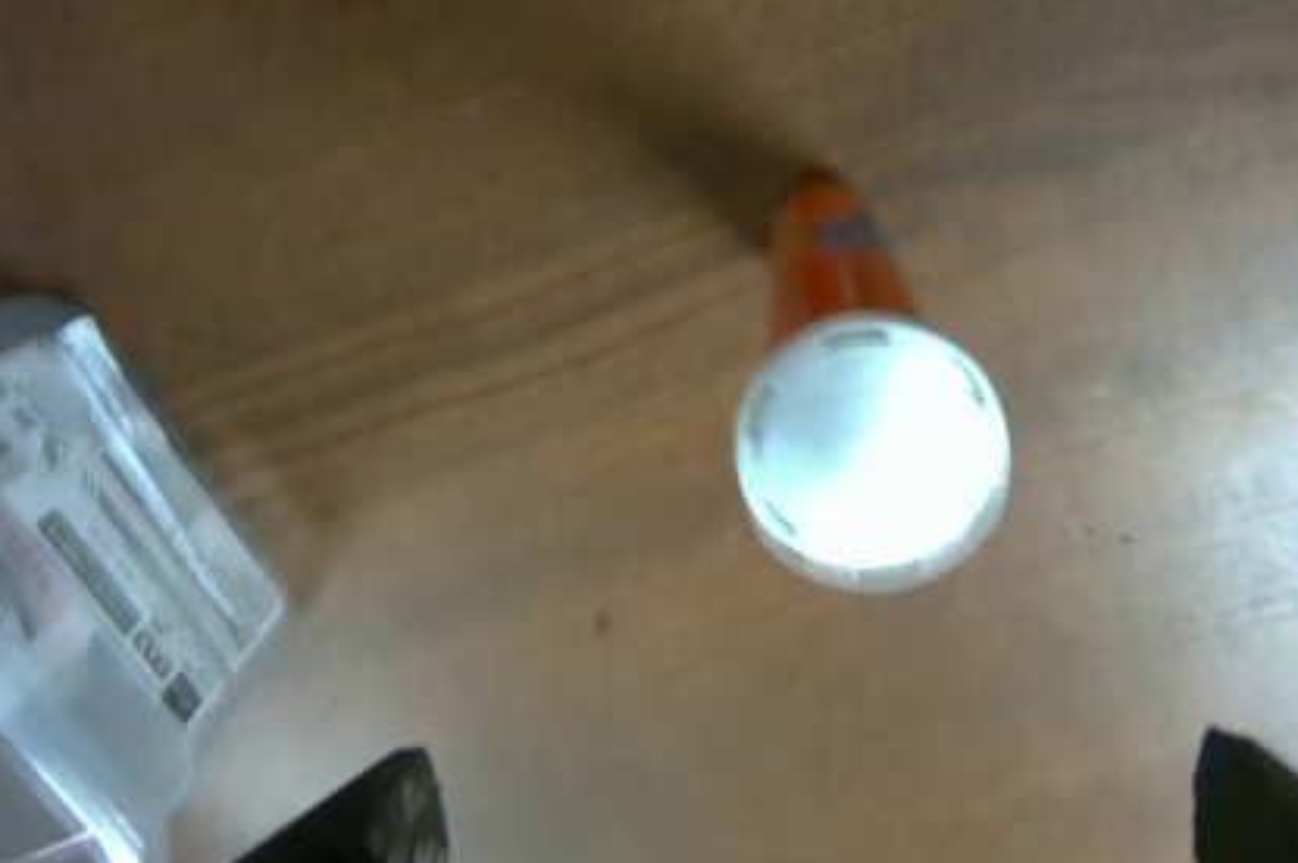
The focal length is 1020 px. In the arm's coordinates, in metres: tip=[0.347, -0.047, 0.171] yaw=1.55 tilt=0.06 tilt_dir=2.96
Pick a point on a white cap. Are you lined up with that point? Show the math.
White cap: at (874, 436)
Where the gripper would land: (777, 572)
Error right in the image ≈ 0.013 m
Error up in the image ≈ 0.020 m
Image right, in the arm's axes = (cos(yaw), sin(yaw)) = (cos(1.55), sin(1.55)) = (0.021, 1.000)
Image up, in the arm's axes = (-sin(yaw), cos(yaw)) = (-1.000, 0.021)
Move = error right × image right + error up × image up = 0.013 × (0.021, 1.000) + 0.020 × (-1.000, 0.021) = (-0.020, 0.013) m
Goal = tip + move = (0.347, -0.047) + (-0.020, 0.013) = (0.327, -0.034) m
Distance to move = √((-0.020)² + 0.013²) = 0.024 m
Lined up (within 0.02 m)? 0.024 ≥ 0.02, so no
